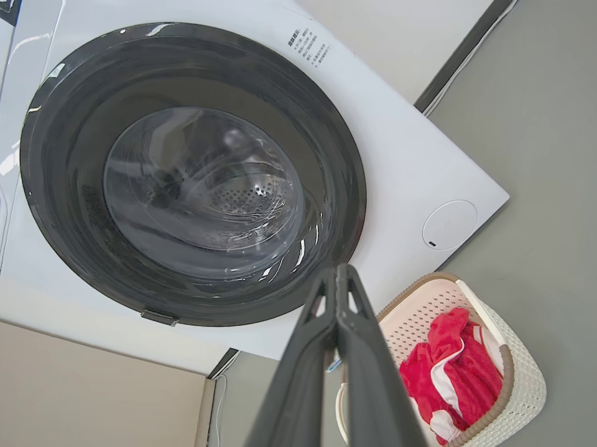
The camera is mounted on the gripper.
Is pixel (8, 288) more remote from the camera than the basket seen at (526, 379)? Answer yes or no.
Yes.
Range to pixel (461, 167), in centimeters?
47.0 centimeters.
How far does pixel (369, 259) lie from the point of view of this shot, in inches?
22.2 inches.
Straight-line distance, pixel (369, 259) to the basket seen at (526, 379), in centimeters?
30.0 centimeters.
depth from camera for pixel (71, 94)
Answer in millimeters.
376 millimeters.
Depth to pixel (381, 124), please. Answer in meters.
0.427 meters.
